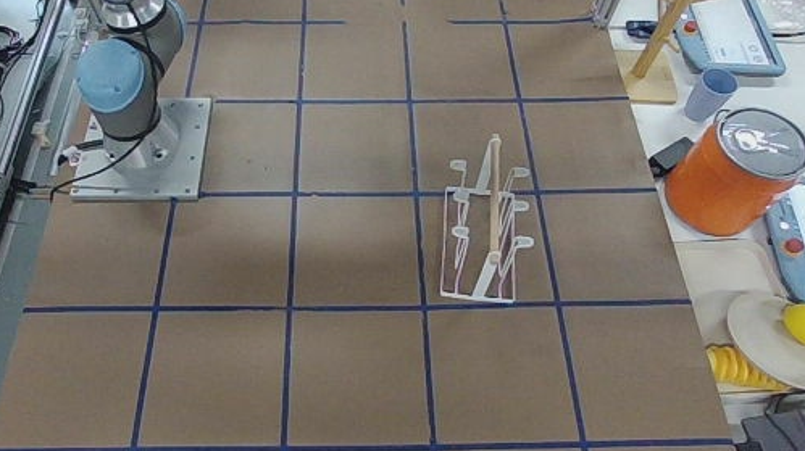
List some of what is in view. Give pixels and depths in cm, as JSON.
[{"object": "wooden mug tree stand", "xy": [652, 78], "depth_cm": 140.7}, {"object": "blue-grey cup on desk", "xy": [715, 87], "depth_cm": 130.8}, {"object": "orange bucket with lid", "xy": [750, 158], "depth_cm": 105.7}, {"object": "black power adapter", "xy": [660, 163], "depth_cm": 125.5}, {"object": "beige plate", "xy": [759, 326], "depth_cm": 108.6}, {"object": "white wire cup rack", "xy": [476, 219], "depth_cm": 114.5}]
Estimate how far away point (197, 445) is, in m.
0.95
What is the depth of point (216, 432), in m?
0.96
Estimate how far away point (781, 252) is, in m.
1.15
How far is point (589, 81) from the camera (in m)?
1.32
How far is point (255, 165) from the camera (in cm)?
121.8
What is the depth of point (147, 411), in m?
0.97
